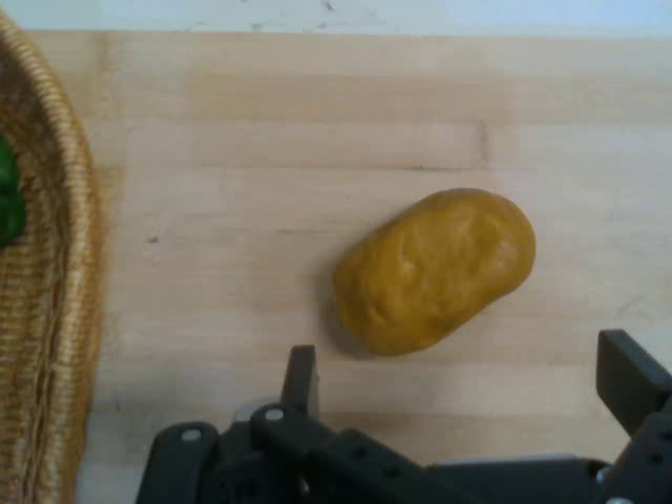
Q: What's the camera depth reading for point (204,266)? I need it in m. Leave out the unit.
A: 0.303
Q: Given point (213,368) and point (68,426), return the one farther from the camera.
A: point (213,368)
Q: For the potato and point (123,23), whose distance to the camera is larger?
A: point (123,23)
